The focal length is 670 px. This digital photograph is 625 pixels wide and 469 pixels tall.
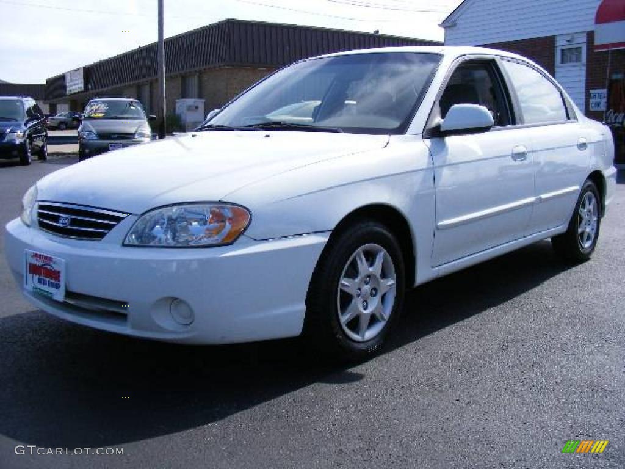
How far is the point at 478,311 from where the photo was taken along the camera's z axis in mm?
4305

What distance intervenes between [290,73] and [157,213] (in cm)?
213

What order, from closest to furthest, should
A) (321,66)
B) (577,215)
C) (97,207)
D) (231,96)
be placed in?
(97,207) → (321,66) → (577,215) → (231,96)

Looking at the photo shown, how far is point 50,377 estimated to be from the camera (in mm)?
3203

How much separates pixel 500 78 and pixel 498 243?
3.77 feet

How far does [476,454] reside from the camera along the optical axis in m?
2.54

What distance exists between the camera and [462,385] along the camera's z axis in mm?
3156

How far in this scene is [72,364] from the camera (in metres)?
3.36

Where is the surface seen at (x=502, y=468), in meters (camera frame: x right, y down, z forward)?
(0.69, 0.85, 2.44)

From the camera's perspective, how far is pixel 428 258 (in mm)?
3768

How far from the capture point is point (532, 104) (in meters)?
4.87

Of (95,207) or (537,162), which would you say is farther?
(537,162)

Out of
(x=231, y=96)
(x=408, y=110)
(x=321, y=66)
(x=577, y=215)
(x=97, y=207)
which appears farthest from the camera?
(x=231, y=96)

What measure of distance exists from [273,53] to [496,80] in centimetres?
2684

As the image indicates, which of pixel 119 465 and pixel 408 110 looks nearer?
pixel 119 465

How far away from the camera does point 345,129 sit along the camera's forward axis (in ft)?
12.4

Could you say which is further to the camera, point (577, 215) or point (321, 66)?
point (577, 215)

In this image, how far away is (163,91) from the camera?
21.7 meters

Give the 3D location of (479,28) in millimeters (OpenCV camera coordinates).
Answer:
(5145, -6349, 20719)

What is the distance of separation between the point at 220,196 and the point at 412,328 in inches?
65.5

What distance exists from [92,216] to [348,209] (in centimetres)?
117

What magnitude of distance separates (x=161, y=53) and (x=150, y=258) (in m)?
20.1

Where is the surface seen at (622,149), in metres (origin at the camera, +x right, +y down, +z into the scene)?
(7.37, -2.01, 15.98)
